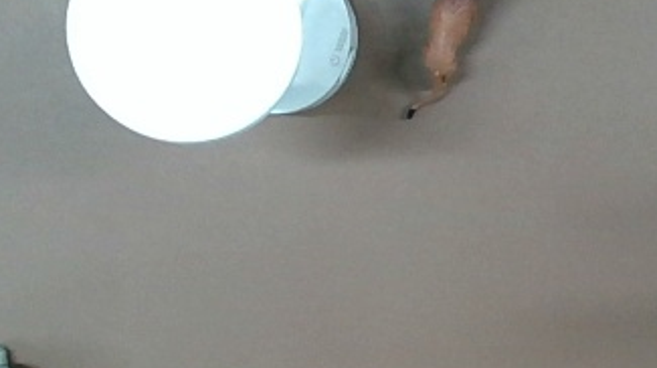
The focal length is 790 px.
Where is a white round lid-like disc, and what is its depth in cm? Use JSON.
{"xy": [182, 13], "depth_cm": 39.0}
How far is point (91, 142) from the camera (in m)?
0.62
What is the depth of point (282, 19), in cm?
39.7
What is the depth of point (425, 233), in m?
0.63
